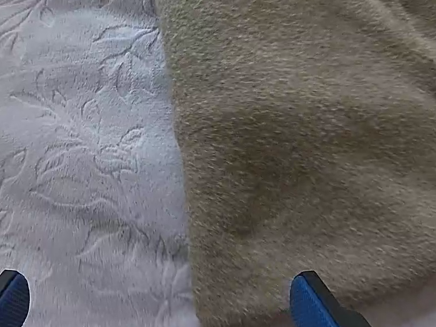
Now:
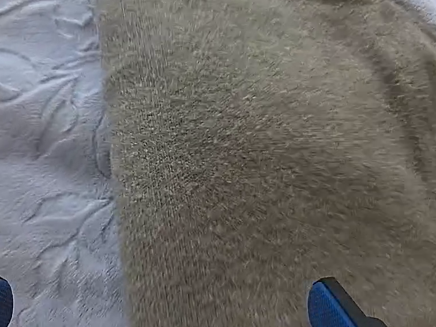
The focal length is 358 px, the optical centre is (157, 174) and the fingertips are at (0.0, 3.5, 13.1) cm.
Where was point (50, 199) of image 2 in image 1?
[111, 28]
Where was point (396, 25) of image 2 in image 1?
out of view
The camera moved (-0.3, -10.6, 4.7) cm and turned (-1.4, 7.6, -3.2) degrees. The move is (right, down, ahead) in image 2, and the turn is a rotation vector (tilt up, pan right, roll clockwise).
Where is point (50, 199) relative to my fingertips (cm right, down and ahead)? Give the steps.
Same point in image 1: (111, 28)
Lens distortion: too large to triangulate
Depth by eye ~ 14.6 cm
Right of the camera = (x - centre x) * depth / focal length = (50 - 157) * 14.6 / 358 = -4.4 cm
Down from the camera = (y - centre y) * depth / focal length = (199 - 174) * 14.6 / 358 = 1.0 cm
From the fingertips = (right, down, depth) - fingertips = (-4.4, 1.0, 14.6) - (0.0, 3.5, 13.1) = (-4.4, -2.5, 1.5) cm
Would the fingertips close on that exact spot? no
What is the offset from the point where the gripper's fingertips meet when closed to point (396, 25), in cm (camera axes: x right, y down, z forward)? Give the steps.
Same point in image 1: out of view, so can't triangulate
Depth by eye ~ 15.3 cm
Right of the camera ~ 13.3 cm
Down from the camera ~ -8.3 cm
From the fingertips = (right, down, depth) - fingertips = (13.3, -8.3, 15.3) - (0.0, 3.5, 13.1) = (13.3, -11.8, 2.2) cm
Would the fingertips close on that exact spot? no
